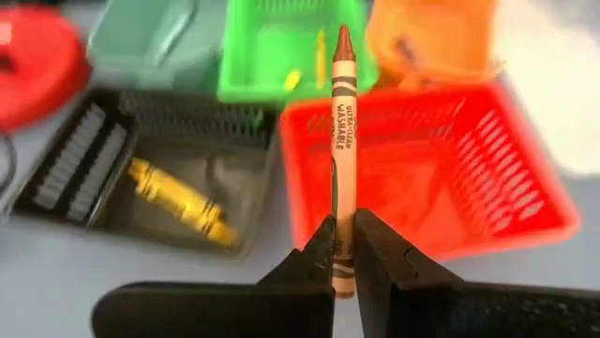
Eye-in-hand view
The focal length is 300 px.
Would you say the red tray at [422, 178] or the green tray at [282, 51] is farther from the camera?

the green tray

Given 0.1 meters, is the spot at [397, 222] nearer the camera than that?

no

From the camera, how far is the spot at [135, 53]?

approximately 0.291 meters

